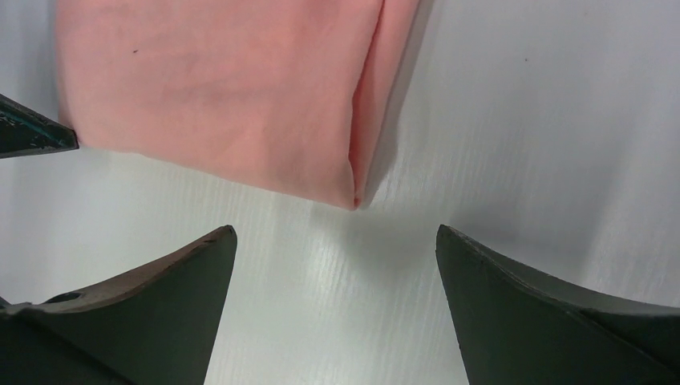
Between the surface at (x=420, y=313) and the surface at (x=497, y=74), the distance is 11.0 cm.
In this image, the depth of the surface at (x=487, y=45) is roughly 14.2 cm.
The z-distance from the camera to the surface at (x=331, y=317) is 18.2 cm.
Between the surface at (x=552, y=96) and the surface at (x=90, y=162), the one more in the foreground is the surface at (x=552, y=96).
